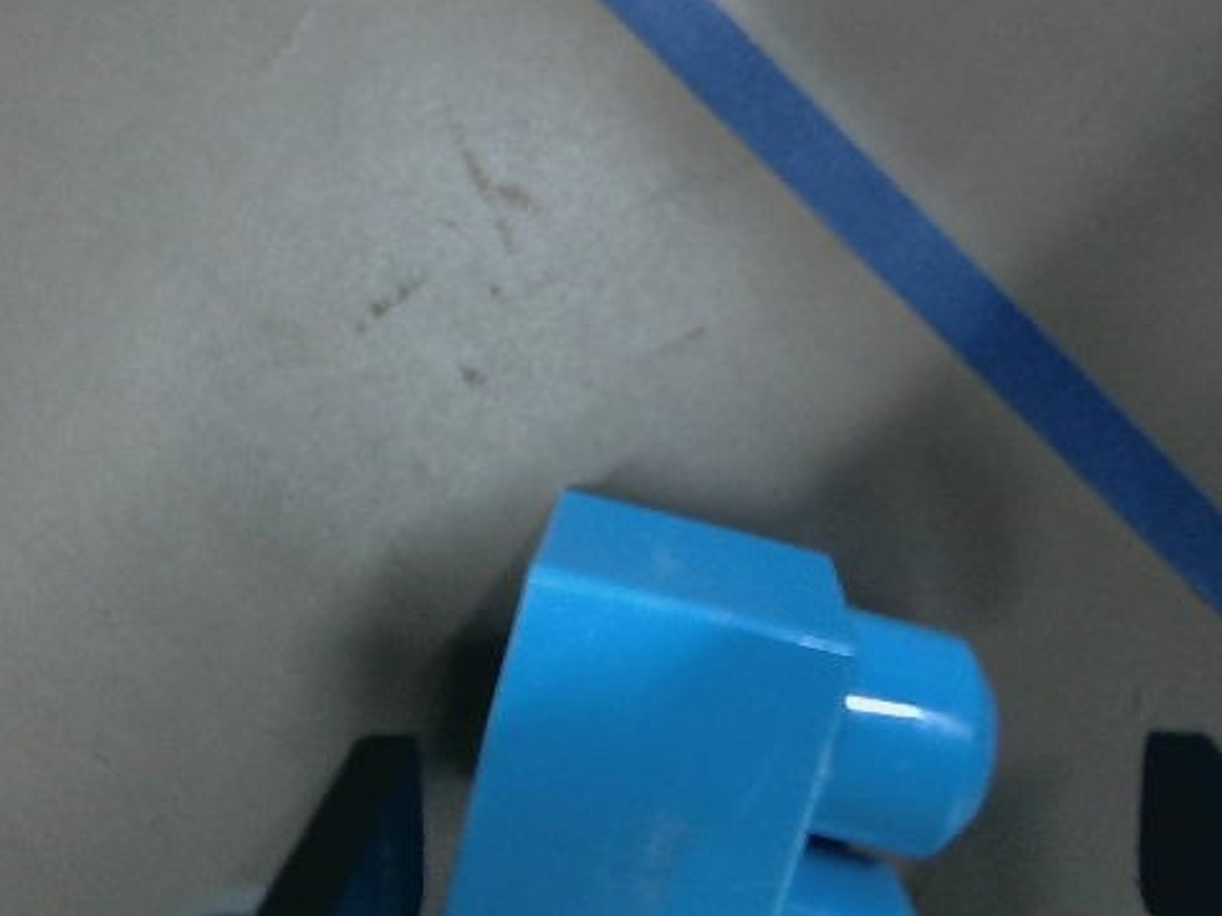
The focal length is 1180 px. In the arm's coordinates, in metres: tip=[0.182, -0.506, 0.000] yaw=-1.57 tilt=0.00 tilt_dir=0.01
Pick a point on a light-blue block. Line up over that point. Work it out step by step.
Light-blue block: at (700, 713)
Spot straight below the gripper: (789, 753)
Gap right in the picture ≈ -0.011 m
Gap up in the picture ≈ 0.019 m
Picture right, in the arm's axes = (cos(yaw), sin(yaw)) = (cos(-1.57), sin(-1.57)) = (0.001, -1.000)
Picture up, in the arm's axes = (-sin(yaw), cos(yaw)) = (1.000, 0.001)
Move = gap right × picture right + gap up × picture up = -0.011 × (0.001, -1.000) + 0.019 × (1.000, 0.001) = (0.019, 0.011) m
New position = tip + move = (0.182, -0.506) + (0.019, 0.011) = (0.201, -0.495) m
Length of the move = √(0.019² + 0.011²) = 0.022 m
Lined up to begin with (within 0.02 m)? 0.022 ≥ 0.02, so no
